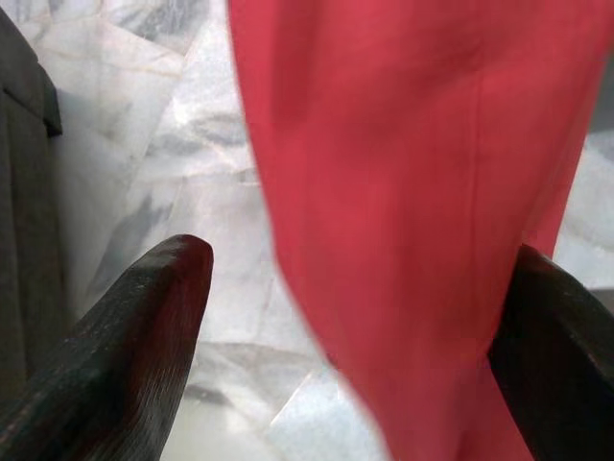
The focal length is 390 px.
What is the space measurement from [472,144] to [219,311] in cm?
70.1

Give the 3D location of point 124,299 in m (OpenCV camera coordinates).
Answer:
(-0.031, 0.012, 0.064)

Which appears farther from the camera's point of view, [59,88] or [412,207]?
[59,88]

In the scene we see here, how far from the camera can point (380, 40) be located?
0.070 m

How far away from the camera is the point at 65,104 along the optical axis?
0.895 metres

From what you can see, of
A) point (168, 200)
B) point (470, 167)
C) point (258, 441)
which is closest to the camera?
point (470, 167)

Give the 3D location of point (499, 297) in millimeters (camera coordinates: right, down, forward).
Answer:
(33, 12, 68)

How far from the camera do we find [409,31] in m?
0.066

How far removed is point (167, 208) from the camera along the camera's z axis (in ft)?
2.666

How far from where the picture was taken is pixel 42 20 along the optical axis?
3.141 ft

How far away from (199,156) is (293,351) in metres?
0.451

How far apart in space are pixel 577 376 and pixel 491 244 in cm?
2.3

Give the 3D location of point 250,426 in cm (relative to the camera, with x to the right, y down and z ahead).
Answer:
(-10.1, 33.5, 65.4)

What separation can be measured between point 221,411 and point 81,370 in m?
0.700

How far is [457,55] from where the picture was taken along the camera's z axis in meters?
0.066

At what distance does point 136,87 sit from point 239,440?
0.777m

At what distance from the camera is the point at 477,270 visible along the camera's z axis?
0.067m

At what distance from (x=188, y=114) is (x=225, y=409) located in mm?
611

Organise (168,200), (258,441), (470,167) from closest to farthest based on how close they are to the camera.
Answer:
(470,167), (258,441), (168,200)

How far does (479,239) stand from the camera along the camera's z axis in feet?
0.216

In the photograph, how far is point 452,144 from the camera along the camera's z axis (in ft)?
0.216

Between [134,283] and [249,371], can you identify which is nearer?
[134,283]
